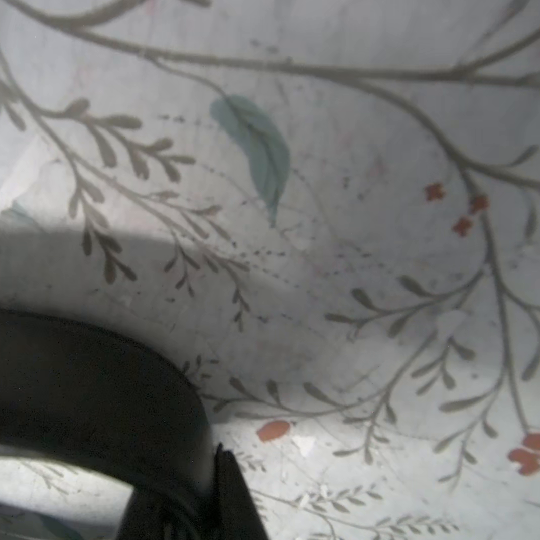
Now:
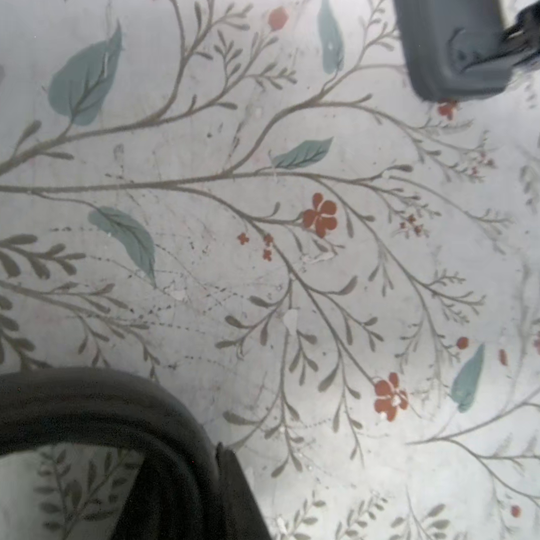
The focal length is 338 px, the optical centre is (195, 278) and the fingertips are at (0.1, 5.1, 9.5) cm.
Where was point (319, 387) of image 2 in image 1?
[442, 405]
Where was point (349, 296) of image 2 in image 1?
out of view
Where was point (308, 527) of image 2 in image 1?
[351, 504]
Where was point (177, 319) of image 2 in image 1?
[288, 272]
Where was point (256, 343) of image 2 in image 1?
[381, 331]
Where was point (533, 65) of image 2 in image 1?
out of view
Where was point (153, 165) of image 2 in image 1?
[333, 36]
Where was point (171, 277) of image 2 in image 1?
[298, 218]
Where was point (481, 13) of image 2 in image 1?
out of view
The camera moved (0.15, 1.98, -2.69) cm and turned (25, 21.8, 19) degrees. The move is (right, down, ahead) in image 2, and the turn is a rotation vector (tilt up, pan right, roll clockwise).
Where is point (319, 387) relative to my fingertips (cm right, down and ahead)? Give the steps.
In image 1: (442, 405)
Lens distortion: small
Corrected for the turn = (442, 405) rotated by (-25, -21.8, -19) degrees = (362, 484)
Disparity in y = 484 - 387 = 97 px
Pixels from centre = 484 - 278 = 206 px
Depth = (focal length × move down - pixels from centre × move ahead) / disparity = (338 × 1.98 - 206 × (-2.69)) / 97 = (669.24 - (-554.14)) / 97 = 1223.38 / 97 = 12.6 cm
Right of the camera ≈ 4.6 cm
Down from the camera ≈ 3.8 cm
Offset = (right, down, depth) - fingertips = (4.6, 3.8, 12.6) - (0.1, 5.1, 9.5) = (4.5, -1.3, 3.1) cm
Would closing now pinch that exact spot? no
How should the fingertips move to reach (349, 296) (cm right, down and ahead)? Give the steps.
In image 1: out of view, so can't triangulate
Depth by eye ≈ 13.2 cm
Right of the camera = (x - centre x) × depth / focal length = (349 - 195) × 13.2 / 338 = 6.0 cm
Down from the camera = (y - centre y) × depth / focal length = (296 - 278) × 13.2 / 338 = 0.7 cm
Offset = (right, down, depth) - fingertips = (6.0, 0.7, 13.2) - (0.1, 5.1, 9.5) = (5.9, -4.4, 3.7) cm
Would closing now pinch that exact spot? no
